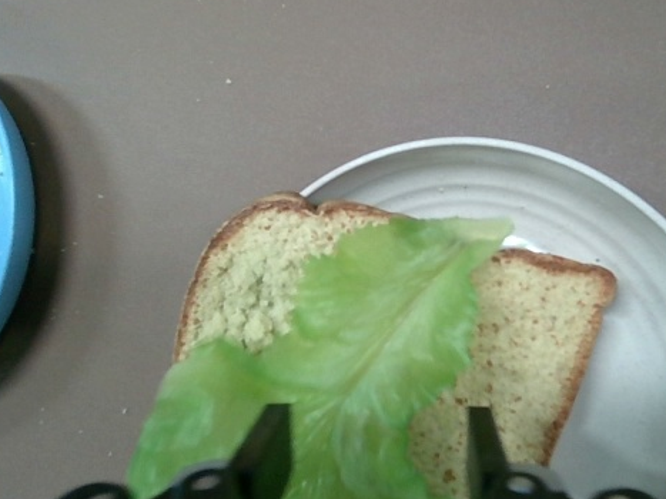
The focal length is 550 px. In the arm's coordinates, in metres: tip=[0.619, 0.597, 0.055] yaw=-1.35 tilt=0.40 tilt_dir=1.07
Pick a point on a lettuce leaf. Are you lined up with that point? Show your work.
Lettuce leaf: pixel (377, 340)
Where the gripper would land: (385, 432)
Offset right in the image ~ -0.003 m
Offset up in the image ~ 0.028 m
Image right, in the arm's axes = (cos(yaw), sin(yaw)) = (cos(-1.35), sin(-1.35)) = (0.219, -0.976)
Image up, in the arm's axes = (-sin(yaw), cos(yaw)) = (0.976, 0.219)
Move = offset right * image right + offset up * image up = -0.003 * (0.219, -0.976) + 0.028 * (0.976, 0.219) = (0.027, 0.009) m
Target = tip + move = (0.619, 0.597) + (0.027, 0.009) = (0.646, 0.606) m
Length of the move = sqrt(0.027**2 + 0.009**2) = 0.028 m
Lined up (within 0.02 m)? 0.028 >= 0.02, so no
